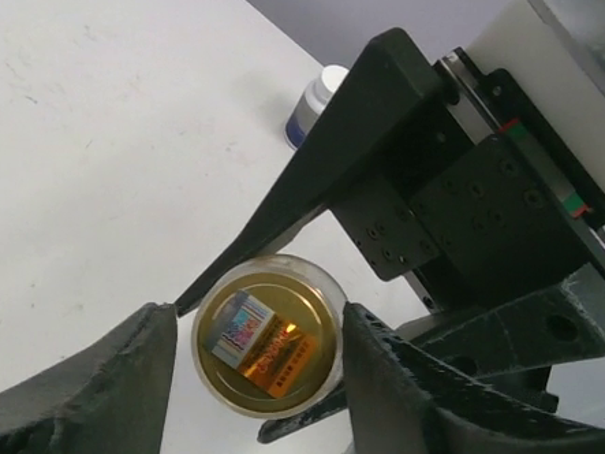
**Relative to the gripper, how far over to the left or right is the small white-capped bottle at (x=327, y=78), in cm?**
6.1 cm right

**Along the gripper's pointing direction, how far is the fingertip plane from the small white-capped bottle at (x=327, y=78), in cm?**
roughly 35.9 cm

